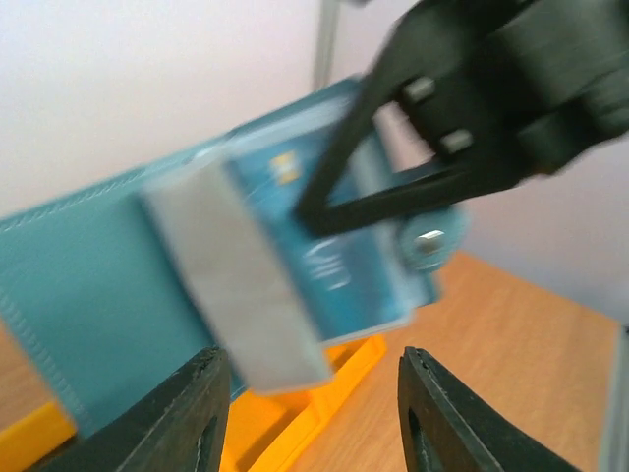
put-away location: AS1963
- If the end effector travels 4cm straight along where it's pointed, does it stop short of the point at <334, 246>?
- Yep.
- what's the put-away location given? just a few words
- it's AS1963
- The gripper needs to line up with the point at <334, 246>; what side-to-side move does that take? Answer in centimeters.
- Right: 0.8cm.
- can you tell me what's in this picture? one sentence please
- a blurry close-up of a teal and blue boxy object tilted in front of the camera, with black gripper parts around it and something orange-yellow on a brown wood-look surface below.
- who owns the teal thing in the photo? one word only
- unknown
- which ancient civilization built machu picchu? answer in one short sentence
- the inca built machu picchu.
